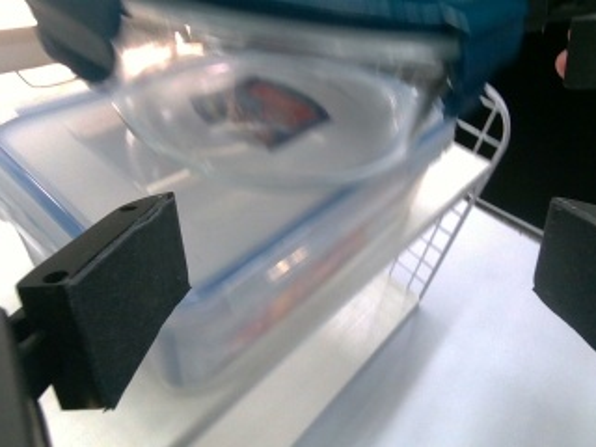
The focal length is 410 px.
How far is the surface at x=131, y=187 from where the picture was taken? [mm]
About 168 millimeters.

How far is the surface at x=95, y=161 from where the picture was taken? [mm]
About 174 millimeters.

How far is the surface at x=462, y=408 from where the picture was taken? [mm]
About 372 millimeters.

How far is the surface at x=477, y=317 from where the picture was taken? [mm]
About 450 millimeters.

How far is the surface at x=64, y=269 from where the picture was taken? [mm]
About 68 millimeters.

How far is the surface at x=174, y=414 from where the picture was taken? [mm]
About 155 millimeters.

